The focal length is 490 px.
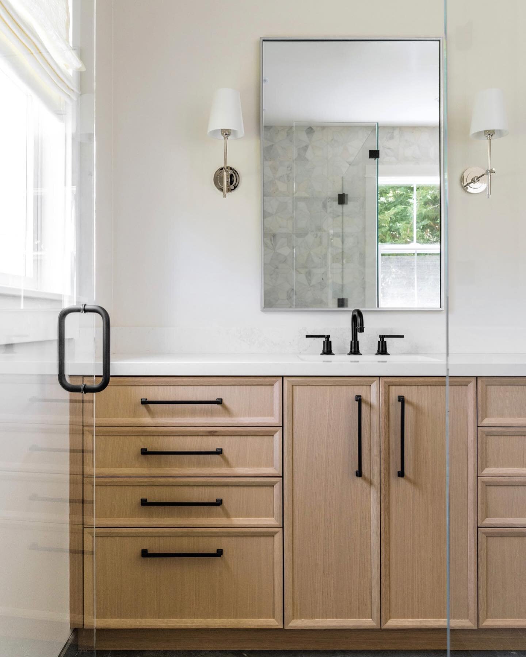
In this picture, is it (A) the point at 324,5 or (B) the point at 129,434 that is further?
(A) the point at 324,5

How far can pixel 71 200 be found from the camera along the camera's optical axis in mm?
958

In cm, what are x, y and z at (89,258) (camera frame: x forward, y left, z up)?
(106, 37, 15)

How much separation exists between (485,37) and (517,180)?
0.59 feet

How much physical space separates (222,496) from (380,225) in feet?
4.28

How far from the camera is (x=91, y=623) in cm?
109

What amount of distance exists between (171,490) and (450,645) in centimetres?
105

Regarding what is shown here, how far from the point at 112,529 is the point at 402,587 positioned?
0.95 meters

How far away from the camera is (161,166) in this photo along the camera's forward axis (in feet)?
7.07

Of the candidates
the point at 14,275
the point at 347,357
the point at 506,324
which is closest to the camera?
the point at 506,324

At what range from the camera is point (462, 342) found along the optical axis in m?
0.65

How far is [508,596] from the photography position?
22.1 inches

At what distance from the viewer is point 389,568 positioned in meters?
1.58

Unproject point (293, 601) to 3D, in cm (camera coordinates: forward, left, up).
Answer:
(158, -10, -88)

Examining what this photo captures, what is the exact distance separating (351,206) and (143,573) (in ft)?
5.34

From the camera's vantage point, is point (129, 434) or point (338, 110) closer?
point (129, 434)

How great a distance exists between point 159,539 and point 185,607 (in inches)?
9.3

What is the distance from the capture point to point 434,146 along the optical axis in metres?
2.12

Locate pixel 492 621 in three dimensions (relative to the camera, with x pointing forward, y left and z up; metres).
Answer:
(0.58, -0.27, -0.34)

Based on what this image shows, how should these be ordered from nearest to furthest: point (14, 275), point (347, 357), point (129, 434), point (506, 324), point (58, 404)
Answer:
point (506, 324), point (14, 275), point (58, 404), point (129, 434), point (347, 357)

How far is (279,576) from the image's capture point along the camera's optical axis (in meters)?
1.58

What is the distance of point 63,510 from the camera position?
95 cm
